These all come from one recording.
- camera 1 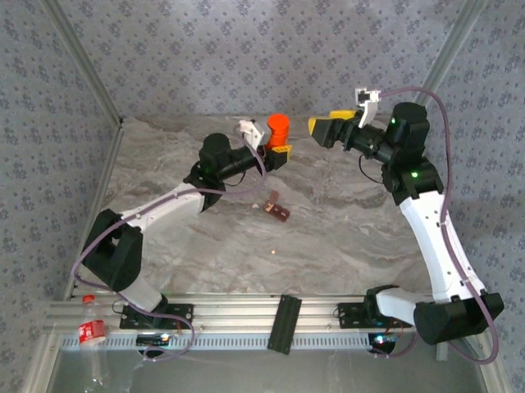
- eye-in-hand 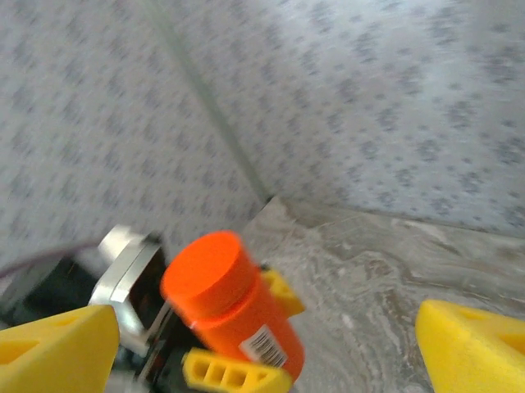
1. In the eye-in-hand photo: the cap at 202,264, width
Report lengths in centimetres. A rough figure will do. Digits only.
5
